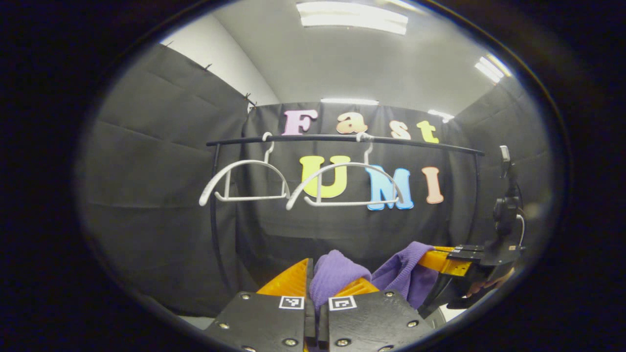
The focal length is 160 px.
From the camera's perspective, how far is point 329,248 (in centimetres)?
76.5

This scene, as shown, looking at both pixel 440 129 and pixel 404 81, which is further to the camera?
pixel 404 81

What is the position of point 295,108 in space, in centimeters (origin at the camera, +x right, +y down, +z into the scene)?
(-14.8, -67.9, 124.4)

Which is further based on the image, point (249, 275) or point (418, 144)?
point (249, 275)

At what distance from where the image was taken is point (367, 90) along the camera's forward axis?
7.727 feet

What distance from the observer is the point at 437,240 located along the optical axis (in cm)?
71.4

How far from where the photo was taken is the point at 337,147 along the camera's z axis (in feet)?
3.415

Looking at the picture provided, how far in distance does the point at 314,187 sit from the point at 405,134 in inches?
32.56

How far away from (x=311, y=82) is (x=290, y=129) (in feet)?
6.315

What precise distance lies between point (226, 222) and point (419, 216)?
50.11 inches

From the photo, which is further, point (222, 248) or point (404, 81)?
point (404, 81)

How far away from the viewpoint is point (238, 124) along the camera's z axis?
1.204m

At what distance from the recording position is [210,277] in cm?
66.1

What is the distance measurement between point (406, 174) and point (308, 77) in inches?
96.56

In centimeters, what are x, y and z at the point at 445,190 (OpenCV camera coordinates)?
(92.5, 11.3, 78.8)

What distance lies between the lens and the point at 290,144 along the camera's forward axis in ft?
3.678

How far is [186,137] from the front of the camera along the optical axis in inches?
27.92
